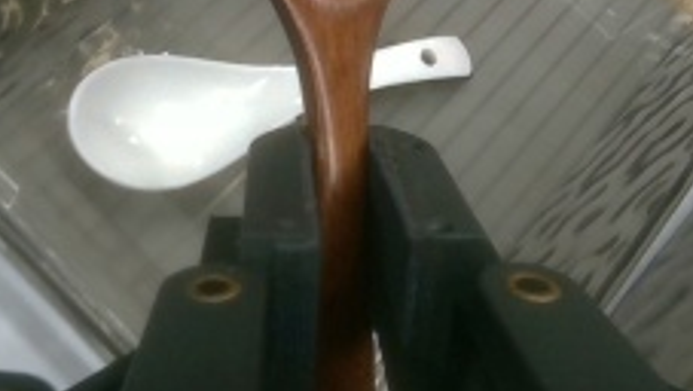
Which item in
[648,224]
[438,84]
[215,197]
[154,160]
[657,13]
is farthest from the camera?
[657,13]

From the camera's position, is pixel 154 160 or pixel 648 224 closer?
pixel 648 224

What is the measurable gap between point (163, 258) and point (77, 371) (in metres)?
0.040

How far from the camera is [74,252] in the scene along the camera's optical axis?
19.6 cm

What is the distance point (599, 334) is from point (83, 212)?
0.169 metres

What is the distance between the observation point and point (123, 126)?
0.185m

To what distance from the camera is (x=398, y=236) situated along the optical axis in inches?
3.11

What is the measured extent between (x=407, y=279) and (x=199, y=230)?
14.0 cm

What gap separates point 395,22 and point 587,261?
4.29 inches

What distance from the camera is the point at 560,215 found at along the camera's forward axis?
0.218 metres

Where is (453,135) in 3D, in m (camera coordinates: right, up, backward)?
(0.036, 0.021, -0.232)

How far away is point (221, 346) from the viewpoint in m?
0.061

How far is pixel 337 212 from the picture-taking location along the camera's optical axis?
9.1 centimetres

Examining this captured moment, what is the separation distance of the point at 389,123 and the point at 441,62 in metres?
0.027

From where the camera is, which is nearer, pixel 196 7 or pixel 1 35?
pixel 1 35

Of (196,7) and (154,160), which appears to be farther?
(196,7)

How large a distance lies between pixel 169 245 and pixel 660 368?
0.139 metres

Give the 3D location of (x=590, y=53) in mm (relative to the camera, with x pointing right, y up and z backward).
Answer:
(90, 53, -253)

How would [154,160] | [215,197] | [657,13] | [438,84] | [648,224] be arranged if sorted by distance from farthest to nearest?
1. [657,13]
2. [438,84]
3. [215,197]
4. [154,160]
5. [648,224]

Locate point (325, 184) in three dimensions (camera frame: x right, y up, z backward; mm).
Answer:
(-3, 2, -91)

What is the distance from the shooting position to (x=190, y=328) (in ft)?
0.207

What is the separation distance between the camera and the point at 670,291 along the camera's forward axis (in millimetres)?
211

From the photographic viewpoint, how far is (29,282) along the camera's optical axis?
7.55 inches
